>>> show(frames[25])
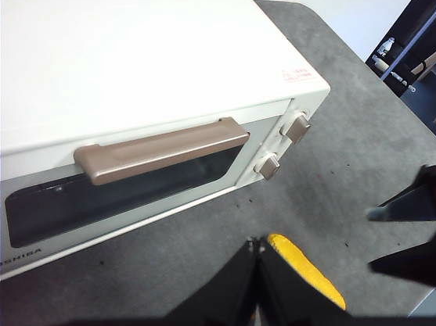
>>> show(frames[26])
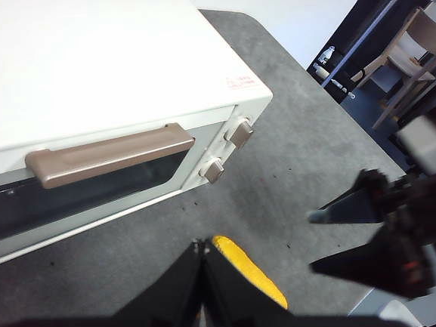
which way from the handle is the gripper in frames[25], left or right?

Right

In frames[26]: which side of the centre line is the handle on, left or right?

Left

